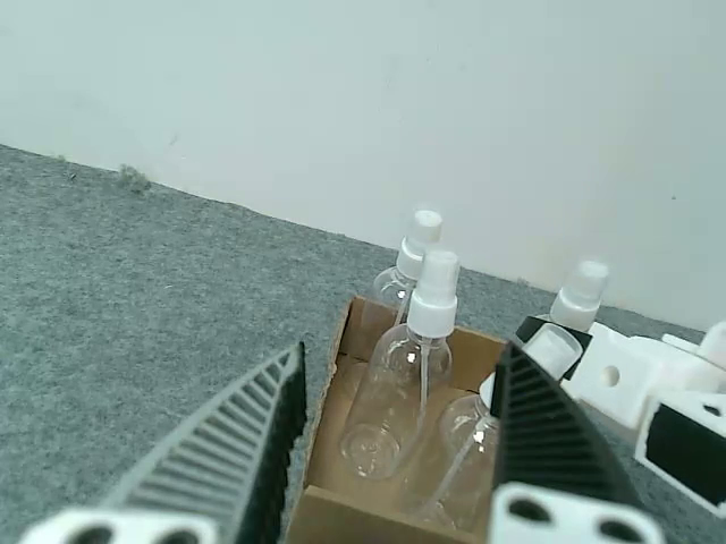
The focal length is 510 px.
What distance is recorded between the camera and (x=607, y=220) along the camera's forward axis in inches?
19.51

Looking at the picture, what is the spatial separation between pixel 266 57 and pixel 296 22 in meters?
0.041

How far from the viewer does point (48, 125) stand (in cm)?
50.2

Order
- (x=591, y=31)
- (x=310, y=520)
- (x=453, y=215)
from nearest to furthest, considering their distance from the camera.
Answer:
(x=310, y=520) → (x=591, y=31) → (x=453, y=215)

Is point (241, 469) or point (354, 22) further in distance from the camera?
point (354, 22)

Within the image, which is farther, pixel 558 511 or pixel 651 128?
pixel 651 128

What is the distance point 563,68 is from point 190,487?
438 mm

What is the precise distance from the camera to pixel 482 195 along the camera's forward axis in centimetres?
49.8

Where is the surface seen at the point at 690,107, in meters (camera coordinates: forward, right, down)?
(0.422, 0.271, -0.138)

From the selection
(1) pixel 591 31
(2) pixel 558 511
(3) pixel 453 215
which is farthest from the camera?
(3) pixel 453 215

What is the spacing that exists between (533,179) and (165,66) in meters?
0.352

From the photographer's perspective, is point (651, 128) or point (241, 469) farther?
point (651, 128)

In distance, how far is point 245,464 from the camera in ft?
0.291

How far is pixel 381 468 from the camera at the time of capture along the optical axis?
0.312 metres

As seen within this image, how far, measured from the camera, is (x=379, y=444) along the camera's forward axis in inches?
12.38

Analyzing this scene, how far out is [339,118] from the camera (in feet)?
1.542

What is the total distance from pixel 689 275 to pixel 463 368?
301mm

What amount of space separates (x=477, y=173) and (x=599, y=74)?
0.417ft

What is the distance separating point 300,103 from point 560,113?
0.229 metres

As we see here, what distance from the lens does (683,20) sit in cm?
38.5

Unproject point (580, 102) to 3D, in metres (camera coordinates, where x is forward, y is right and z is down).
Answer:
(0.434, 0.185, -0.146)

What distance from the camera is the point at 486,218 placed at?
1.677 ft

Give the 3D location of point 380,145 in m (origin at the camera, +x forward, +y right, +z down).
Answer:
(0.481, 0.019, -0.122)
